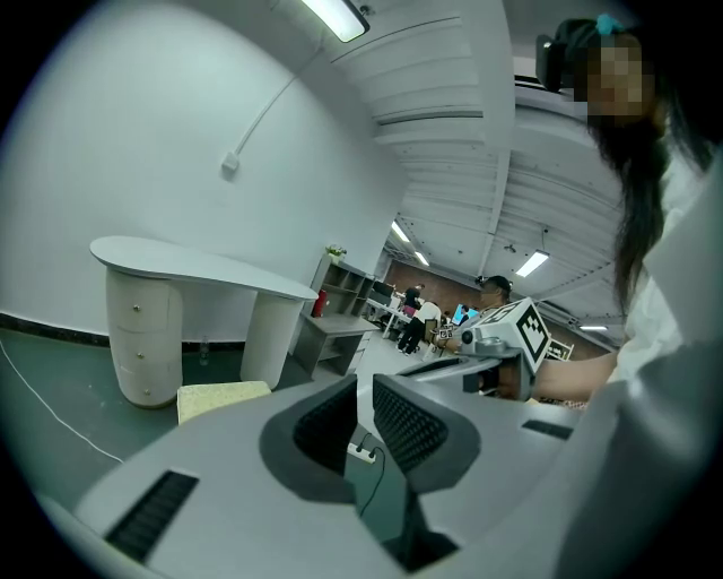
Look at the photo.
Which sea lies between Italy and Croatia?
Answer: The Adriatic Sea lies between Italy and Croatia.
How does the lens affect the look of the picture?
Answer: The wide fisheye-style lens bends straight lines and leaves the corners dark.
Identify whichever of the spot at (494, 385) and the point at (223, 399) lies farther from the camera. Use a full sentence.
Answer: Of the two, the spot at (494, 385) and the point at (223, 399), the farther is the point at (223, 399).
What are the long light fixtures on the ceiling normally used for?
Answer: They are used to light up the room.
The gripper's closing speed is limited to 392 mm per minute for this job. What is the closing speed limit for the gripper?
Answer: The gripper's closing speed limit is 392 mm per minute.
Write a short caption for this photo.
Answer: Gripper's view of an office workspace
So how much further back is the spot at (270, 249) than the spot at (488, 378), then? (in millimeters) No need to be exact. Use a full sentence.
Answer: Along the optical axis, the spot at (270, 249) is offset behind the spot at (488, 378) by 1054 millimeters.
